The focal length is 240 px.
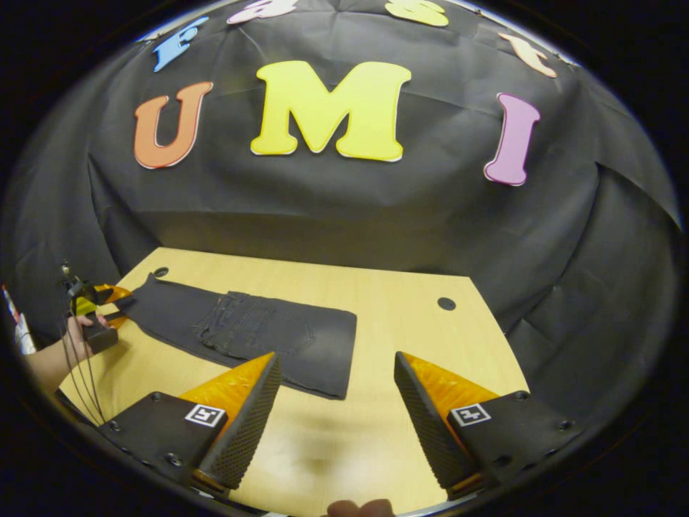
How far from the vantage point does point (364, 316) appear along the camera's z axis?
1.696ft

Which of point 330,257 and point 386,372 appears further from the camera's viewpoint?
point 330,257

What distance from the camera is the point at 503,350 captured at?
420 mm

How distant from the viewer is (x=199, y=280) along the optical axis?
555 mm

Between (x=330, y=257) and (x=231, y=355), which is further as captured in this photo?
(x=330, y=257)

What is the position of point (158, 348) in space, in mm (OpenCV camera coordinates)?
(-397, 215, 331)

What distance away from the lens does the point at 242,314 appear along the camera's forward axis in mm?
436

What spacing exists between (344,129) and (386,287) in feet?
1.541

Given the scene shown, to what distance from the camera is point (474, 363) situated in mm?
394

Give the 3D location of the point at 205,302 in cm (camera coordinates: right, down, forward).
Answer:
(-33.2, 11.8, 46.9)

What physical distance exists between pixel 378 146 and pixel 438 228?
11.47 inches

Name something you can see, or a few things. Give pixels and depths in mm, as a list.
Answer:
- wooden table (394, 323): 503 mm
- dark jeans (250, 334): 398 mm

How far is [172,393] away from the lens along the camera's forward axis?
25.3cm

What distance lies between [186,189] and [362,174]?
491 millimetres

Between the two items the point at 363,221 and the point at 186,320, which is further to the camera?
the point at 363,221

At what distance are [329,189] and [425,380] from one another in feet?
1.630

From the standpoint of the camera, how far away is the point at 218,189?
1.706ft

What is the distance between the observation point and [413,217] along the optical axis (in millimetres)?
562
